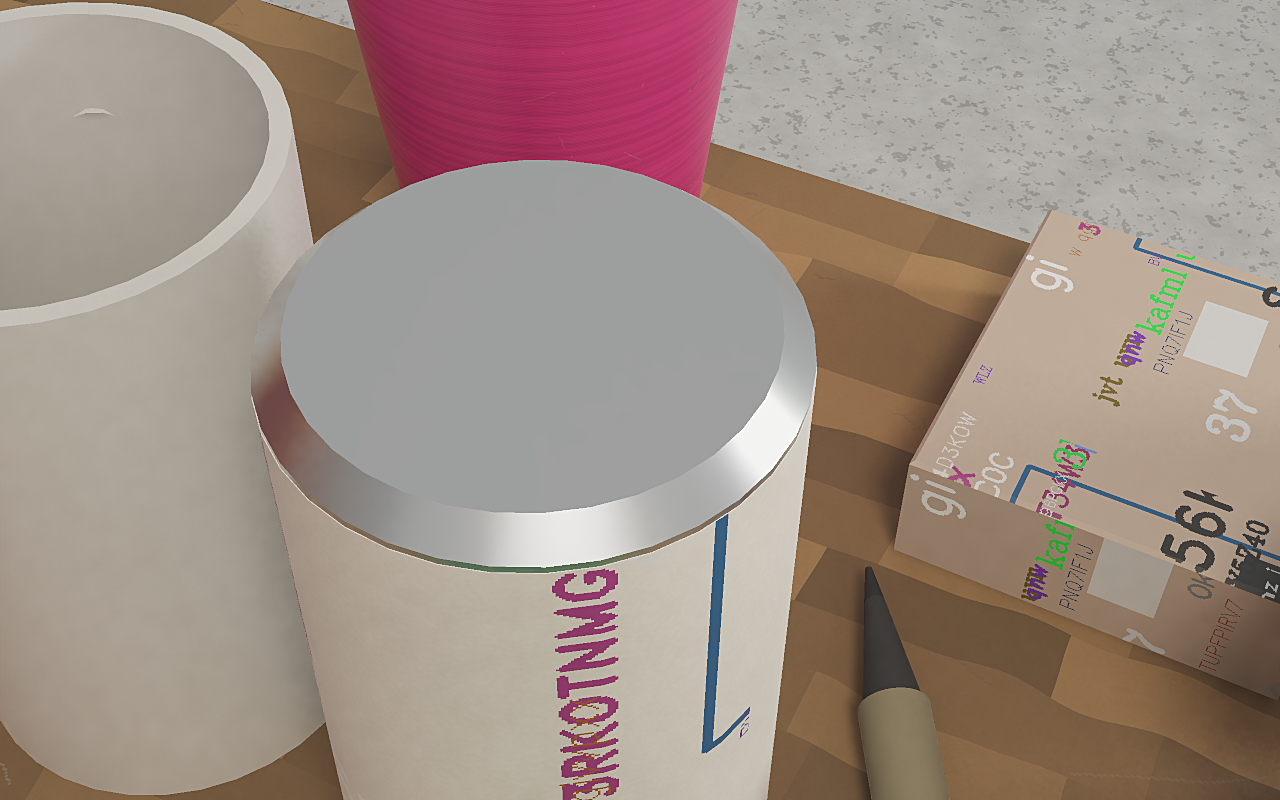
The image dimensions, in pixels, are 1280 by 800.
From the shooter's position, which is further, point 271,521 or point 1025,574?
point 1025,574

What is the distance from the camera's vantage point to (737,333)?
0.652ft

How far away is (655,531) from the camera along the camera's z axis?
0.183m

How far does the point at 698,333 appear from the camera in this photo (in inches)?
7.83

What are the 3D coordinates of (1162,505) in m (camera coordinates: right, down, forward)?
(0.092, 0.019, 0.306)

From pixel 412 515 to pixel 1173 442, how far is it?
7.12 inches

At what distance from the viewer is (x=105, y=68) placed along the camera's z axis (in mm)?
267

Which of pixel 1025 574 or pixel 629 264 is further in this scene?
pixel 1025 574

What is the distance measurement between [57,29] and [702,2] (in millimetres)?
110

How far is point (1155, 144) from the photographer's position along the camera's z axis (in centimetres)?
165.4

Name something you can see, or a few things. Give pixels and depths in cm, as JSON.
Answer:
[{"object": "can", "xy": [541, 485], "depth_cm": 18.3}]

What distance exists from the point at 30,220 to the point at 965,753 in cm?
18.2

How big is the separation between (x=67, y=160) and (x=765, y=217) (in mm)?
170

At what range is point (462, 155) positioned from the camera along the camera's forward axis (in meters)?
0.323

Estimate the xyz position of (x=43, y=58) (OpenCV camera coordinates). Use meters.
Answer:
(-0.091, -0.052, 0.264)

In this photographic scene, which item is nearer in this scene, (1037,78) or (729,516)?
(729,516)

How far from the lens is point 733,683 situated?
8.46 inches

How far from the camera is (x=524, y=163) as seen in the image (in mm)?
219
